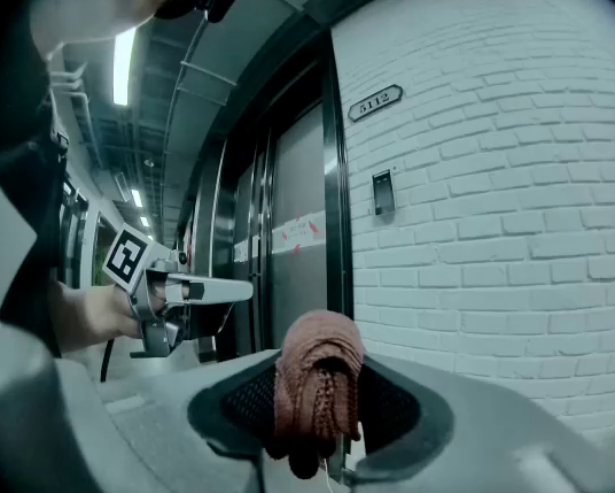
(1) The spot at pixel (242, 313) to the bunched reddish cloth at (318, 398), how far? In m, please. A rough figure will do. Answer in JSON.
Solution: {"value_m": 2.0}
